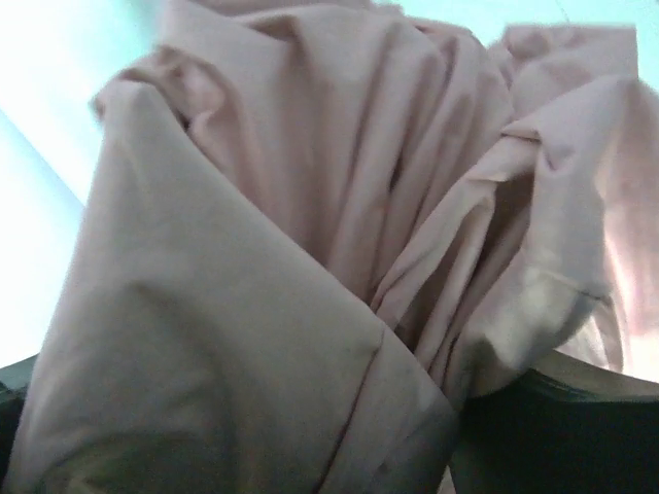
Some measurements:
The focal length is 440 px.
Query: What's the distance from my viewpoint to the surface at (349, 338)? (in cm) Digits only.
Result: 7.8
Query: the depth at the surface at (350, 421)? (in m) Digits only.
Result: 0.078
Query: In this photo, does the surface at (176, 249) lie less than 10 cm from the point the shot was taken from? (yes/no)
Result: Yes
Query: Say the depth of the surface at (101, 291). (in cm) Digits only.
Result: 6.7
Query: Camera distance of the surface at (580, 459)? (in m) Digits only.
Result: 0.068
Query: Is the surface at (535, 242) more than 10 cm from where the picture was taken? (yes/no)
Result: No
